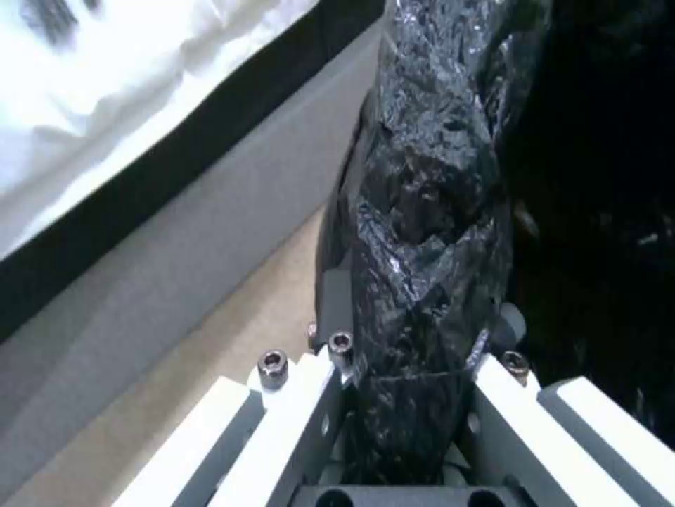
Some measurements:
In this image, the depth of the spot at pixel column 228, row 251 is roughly 57 centimetres.
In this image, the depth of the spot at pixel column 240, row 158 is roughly 53 centimetres.
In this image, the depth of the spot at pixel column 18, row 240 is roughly 30 centimetres.
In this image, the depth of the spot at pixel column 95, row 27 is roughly 29 centimetres.
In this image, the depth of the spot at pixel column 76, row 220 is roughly 37 centimetres.
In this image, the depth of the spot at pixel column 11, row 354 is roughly 39 centimetres.
